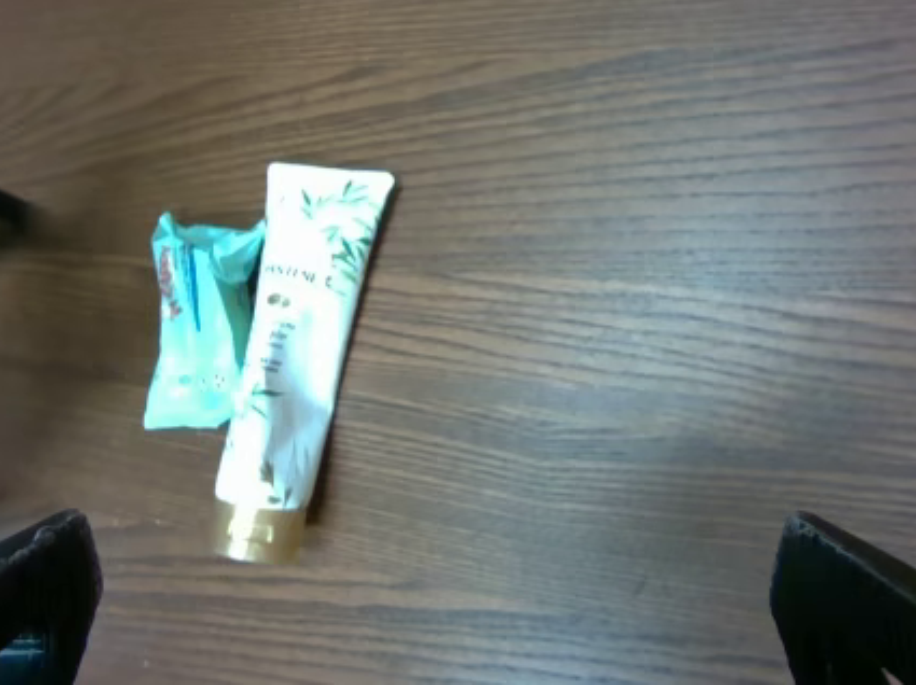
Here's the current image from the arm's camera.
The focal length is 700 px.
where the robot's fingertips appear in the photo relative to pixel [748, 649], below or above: Above.
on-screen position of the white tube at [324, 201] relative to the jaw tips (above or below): Above.
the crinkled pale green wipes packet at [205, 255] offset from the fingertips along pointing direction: 29.2 centimetres.
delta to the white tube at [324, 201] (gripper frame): 6.1 centimetres to the left, 4.2 centimetres down, 29.9 centimetres forward.
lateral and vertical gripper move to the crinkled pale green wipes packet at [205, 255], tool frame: 12.8 centimetres to the left, 7.1 centimetres down.
